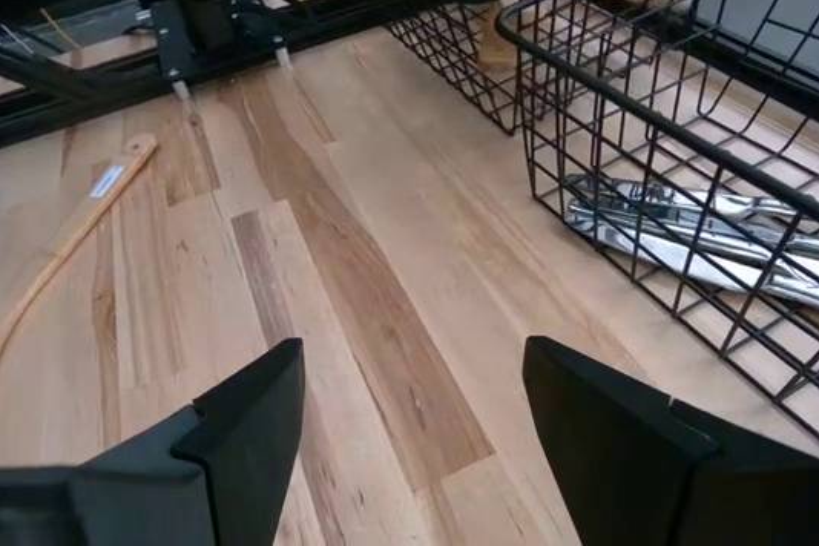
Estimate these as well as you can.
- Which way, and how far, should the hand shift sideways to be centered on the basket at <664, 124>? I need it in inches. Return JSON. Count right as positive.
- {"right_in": 3.8}
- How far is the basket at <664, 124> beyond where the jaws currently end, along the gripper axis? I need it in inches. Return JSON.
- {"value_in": 3.7}
